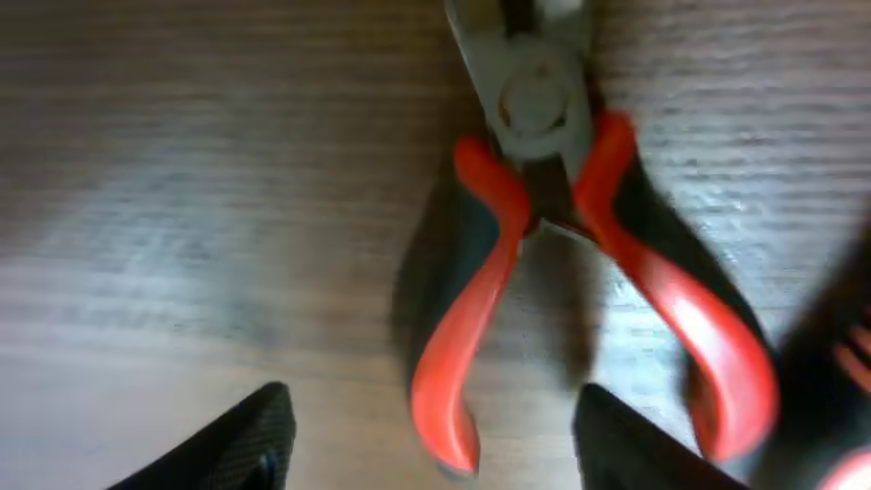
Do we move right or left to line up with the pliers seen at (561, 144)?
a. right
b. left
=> a
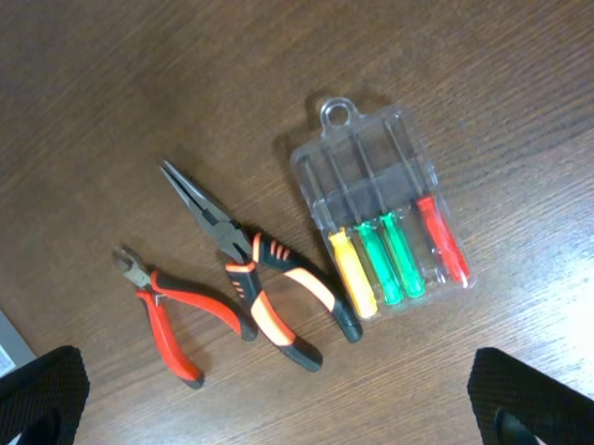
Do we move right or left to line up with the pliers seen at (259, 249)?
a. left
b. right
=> a
